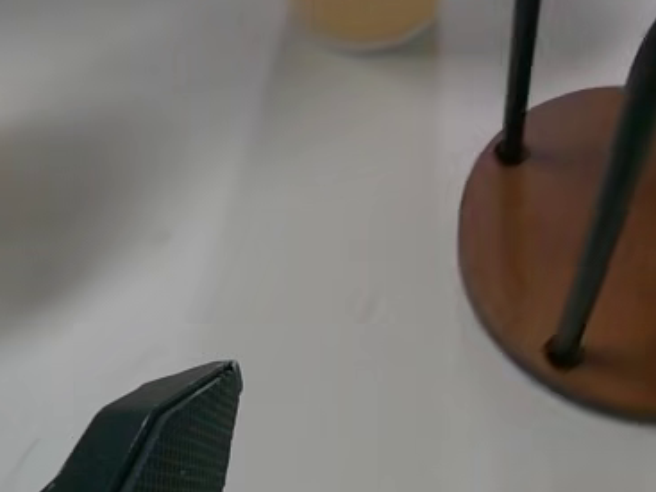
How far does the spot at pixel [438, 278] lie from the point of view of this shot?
20.4cm
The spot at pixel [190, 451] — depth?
8.2cm
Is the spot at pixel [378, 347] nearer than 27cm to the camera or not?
yes
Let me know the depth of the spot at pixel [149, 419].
7.6cm
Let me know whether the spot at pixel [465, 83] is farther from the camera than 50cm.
no
